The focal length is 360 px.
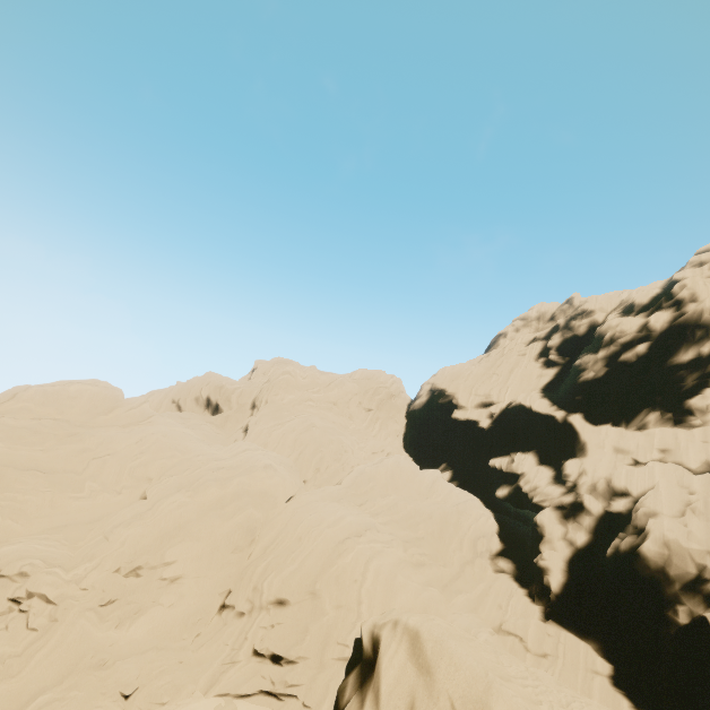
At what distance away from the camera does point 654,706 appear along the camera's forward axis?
21215mm

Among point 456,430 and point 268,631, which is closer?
point 268,631

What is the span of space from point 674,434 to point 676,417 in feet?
5.70

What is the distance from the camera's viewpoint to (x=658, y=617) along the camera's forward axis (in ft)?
70.2

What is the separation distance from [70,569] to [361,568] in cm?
1617

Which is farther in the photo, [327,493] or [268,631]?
[327,493]

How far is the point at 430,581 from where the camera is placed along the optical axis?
25685mm

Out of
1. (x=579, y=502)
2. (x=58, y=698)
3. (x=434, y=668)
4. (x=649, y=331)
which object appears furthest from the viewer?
(x=649, y=331)

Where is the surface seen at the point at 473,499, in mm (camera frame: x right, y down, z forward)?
(10878, 13341, 33251)

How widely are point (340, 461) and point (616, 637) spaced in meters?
25.3

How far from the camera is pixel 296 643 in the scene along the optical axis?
66.8ft

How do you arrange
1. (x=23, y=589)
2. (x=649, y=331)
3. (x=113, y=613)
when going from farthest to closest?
(x=649, y=331), (x=113, y=613), (x=23, y=589)

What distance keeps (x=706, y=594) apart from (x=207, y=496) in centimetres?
3008

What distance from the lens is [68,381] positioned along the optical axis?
2951 cm

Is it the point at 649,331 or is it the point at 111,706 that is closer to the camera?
the point at 111,706

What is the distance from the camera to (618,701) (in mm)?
21487

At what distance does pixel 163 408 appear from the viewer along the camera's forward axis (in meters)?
47.5

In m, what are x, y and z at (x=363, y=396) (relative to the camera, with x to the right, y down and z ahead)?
(1.21, 5.98, 51.48)

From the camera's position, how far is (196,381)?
48371 mm

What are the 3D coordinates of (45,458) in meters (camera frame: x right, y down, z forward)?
(-20.45, 6.89, 23.97)

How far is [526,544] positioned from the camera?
30111 mm

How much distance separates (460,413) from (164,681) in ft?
114

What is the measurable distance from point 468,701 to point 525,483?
99.3 feet
